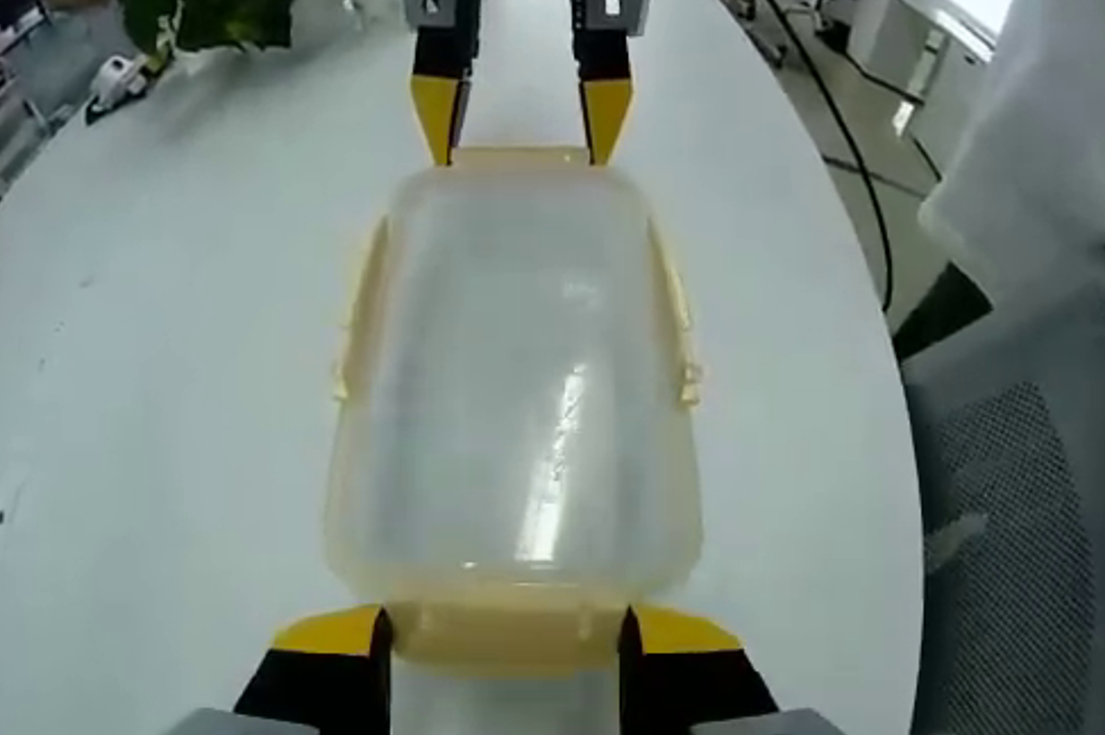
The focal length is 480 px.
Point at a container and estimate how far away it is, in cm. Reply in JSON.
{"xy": [516, 488], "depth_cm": 19.0}
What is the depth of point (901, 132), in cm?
178.0
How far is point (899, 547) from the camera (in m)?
0.182
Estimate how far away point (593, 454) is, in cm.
19.7
